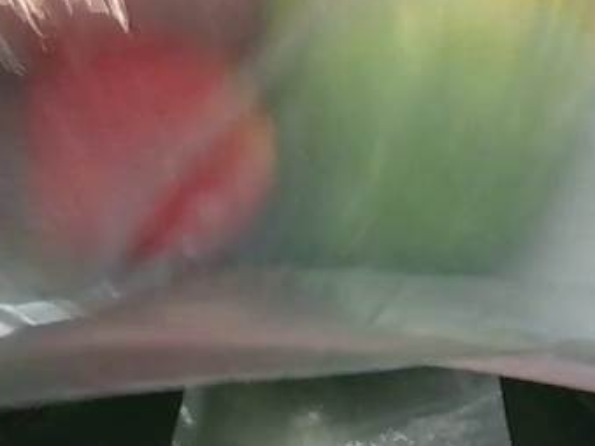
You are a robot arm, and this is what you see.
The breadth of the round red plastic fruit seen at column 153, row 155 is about 57 mm.
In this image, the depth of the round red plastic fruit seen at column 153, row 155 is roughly 157 mm.
